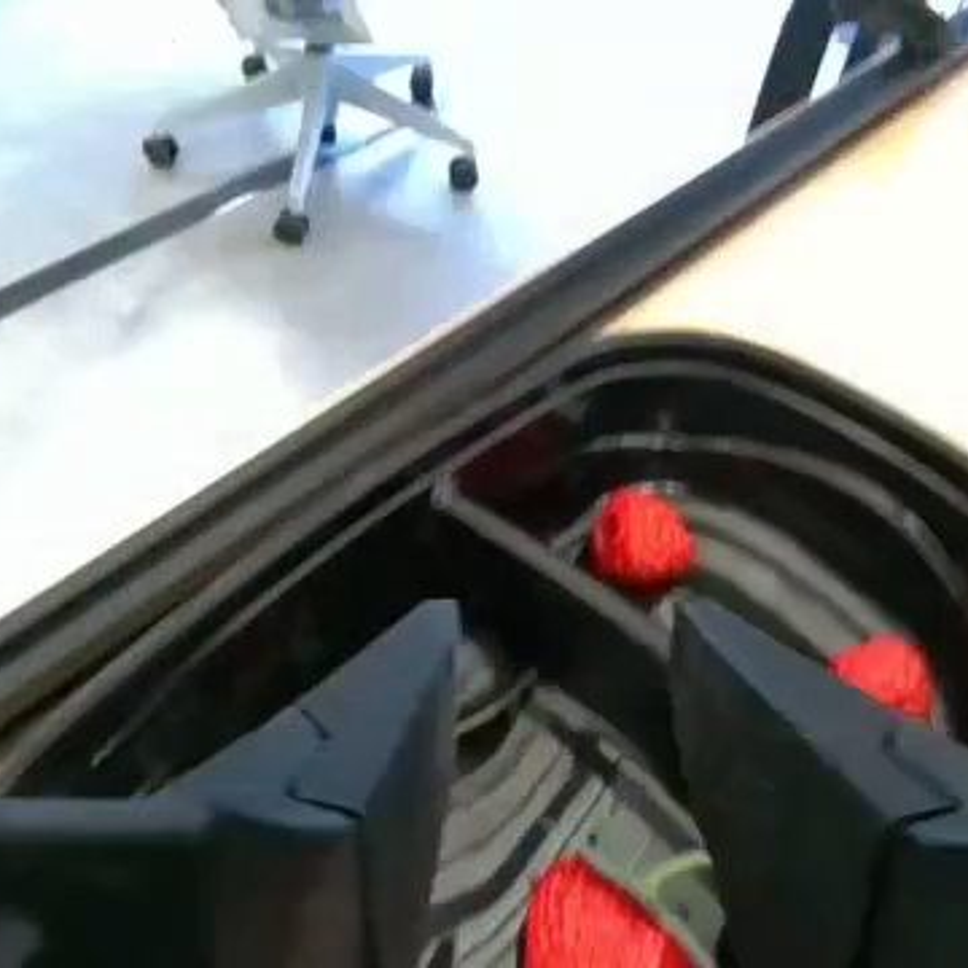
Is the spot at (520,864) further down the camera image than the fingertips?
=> Yes.
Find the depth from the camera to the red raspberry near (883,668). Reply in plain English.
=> That's 7.9 in.
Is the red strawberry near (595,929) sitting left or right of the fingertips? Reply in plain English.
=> Hmm, right.
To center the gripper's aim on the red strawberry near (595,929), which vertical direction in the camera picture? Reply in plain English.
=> Direction: down.
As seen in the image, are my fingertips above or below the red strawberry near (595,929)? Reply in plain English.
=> The fingertips appear above the red strawberry near (595,929) in the image.
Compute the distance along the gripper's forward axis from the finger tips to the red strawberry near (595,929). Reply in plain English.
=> 0.9 in forward.
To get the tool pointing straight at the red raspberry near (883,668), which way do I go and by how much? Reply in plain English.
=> Just 3.3 in to the right and 2.0 in down.
